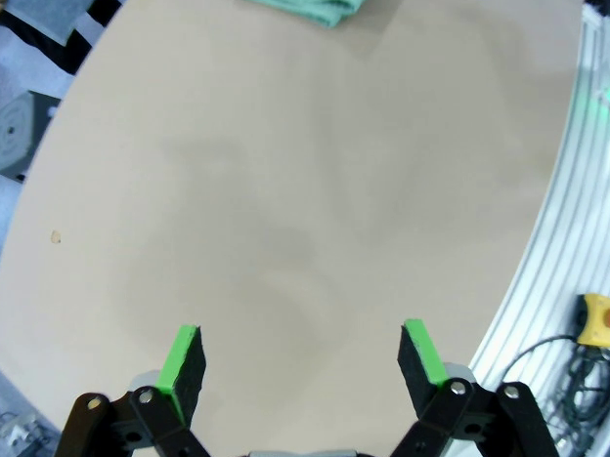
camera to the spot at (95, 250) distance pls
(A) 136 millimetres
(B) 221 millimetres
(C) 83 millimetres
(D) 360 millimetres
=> D
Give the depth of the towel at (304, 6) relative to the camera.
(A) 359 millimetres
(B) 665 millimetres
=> A
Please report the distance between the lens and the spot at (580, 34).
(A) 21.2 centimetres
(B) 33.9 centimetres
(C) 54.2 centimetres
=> B
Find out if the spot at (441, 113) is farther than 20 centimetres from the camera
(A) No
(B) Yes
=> B
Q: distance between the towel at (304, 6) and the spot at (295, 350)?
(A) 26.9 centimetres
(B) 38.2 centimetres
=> B
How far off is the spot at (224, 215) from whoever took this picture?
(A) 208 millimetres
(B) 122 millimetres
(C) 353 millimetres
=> C
